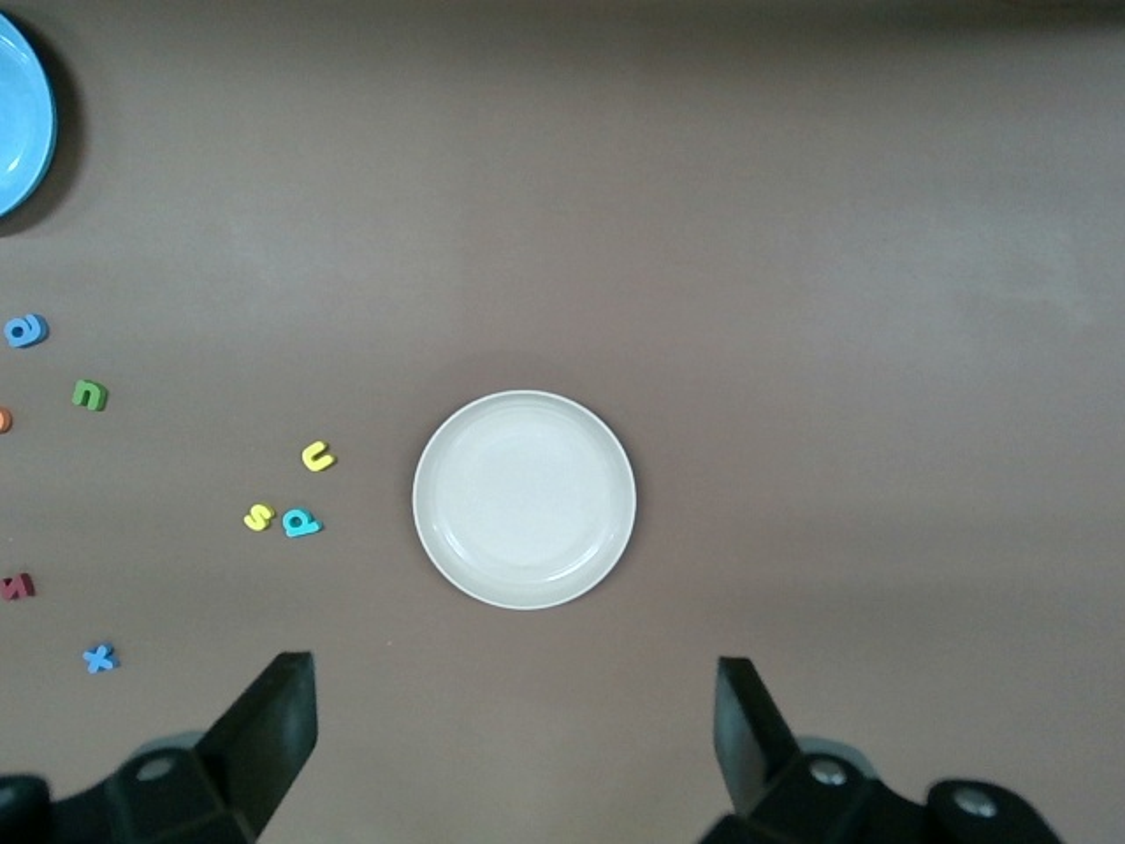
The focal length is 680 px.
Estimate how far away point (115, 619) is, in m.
0.646
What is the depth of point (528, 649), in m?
0.640
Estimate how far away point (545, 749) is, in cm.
64.9
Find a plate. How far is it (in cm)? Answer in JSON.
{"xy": [524, 491], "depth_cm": 62.0}
